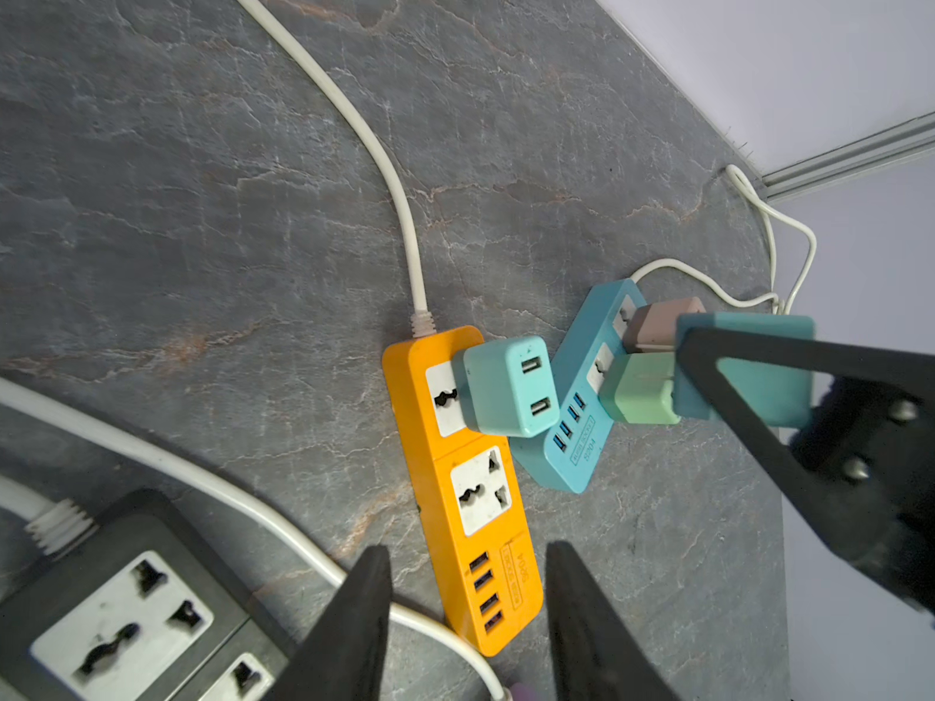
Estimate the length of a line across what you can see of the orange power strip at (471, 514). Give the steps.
Physical span: about 15.8 cm
Opposite edges: (428, 336), (504, 645)
Span in the image = sqrt((504 - 428)^2 + (645 - 336)^2) = 318 px
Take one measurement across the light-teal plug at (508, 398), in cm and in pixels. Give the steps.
Physical span: about 4.1 cm
Opposite edges: (496, 340), (516, 436)
Span in the image = sqrt((516 - 496)^2 + (436 - 340)^2) = 98 px
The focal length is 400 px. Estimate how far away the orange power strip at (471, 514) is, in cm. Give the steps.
Depth = focal length * physical span / span in the image = 400 * 15.8 / 318 = 19.9 cm
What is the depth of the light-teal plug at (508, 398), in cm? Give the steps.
Depth = focal length * physical span / span in the image = 400 * 4.1 / 98 = 16.7 cm
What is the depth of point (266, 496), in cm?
18.0
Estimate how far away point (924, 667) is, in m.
0.468
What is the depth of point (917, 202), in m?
0.529
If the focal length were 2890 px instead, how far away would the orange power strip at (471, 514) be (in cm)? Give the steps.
Depth = focal length * physical span / span in the image = 2890 * 15.8 / 318 = 143.6 cm
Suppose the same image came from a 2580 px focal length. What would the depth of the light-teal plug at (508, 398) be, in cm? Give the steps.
Depth = focal length * physical span / span in the image = 2580 * 4.1 / 98 = 107.9 cm
